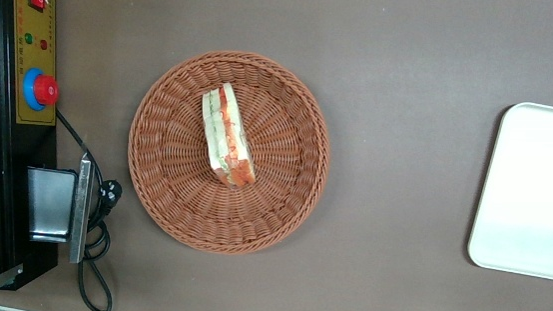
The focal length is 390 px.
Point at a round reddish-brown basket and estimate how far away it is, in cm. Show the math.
Pixel: (165, 182)
Edge pixels: (229, 52), (229, 253)
Size in the image = 253 − 52 = 201 px
Physical size ≈ 28.5 cm
Distance = focal length × physical size ÷ size in the image = 390 × 28.5 ÷ 201 = 55.3 cm
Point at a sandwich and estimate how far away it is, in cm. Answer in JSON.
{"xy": [228, 137], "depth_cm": 49.6}
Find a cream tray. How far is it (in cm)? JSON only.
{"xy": [534, 192], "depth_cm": 60.1}
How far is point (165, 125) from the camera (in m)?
0.585
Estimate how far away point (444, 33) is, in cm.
57.3
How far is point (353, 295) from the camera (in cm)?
63.6
